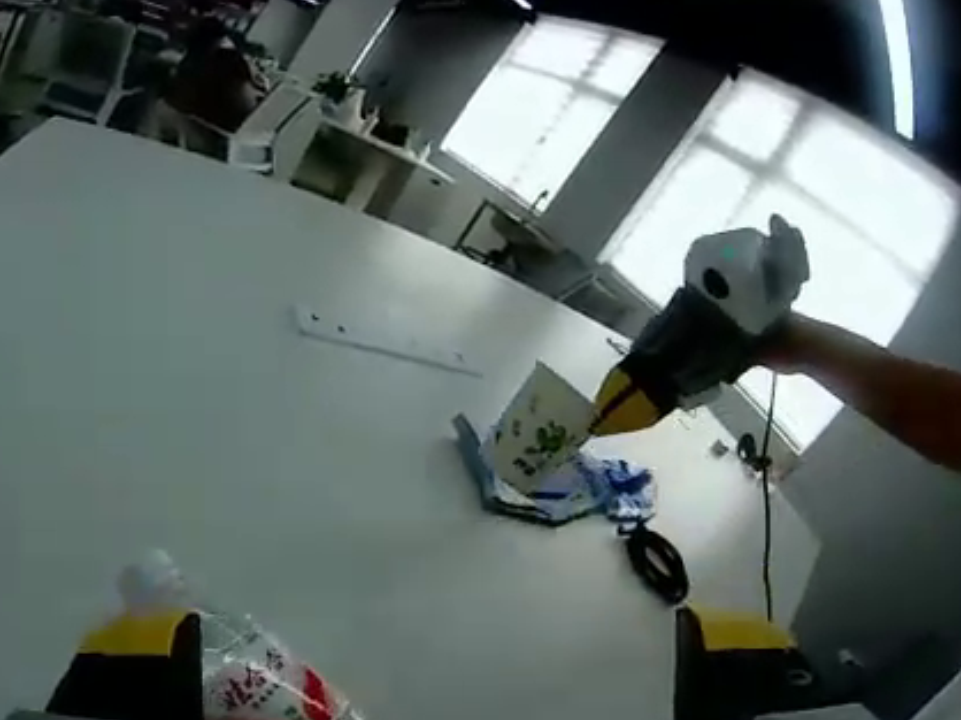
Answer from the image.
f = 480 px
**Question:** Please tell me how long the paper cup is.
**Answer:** 8.4 cm

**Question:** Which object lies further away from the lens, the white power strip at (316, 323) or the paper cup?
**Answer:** the white power strip

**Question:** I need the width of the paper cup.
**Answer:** 5.8 cm

